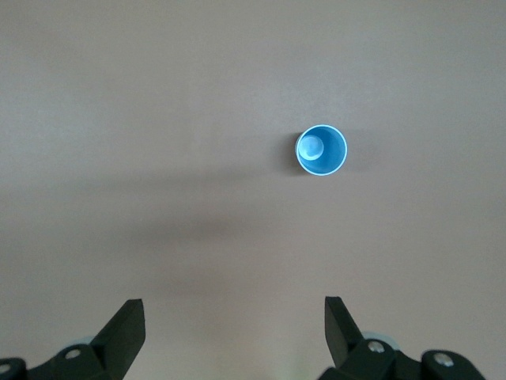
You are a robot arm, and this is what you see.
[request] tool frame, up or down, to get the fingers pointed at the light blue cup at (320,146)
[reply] Up.
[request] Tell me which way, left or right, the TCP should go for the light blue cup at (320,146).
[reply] Right.
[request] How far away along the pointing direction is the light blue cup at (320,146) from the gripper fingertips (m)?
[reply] 0.418 metres forward.
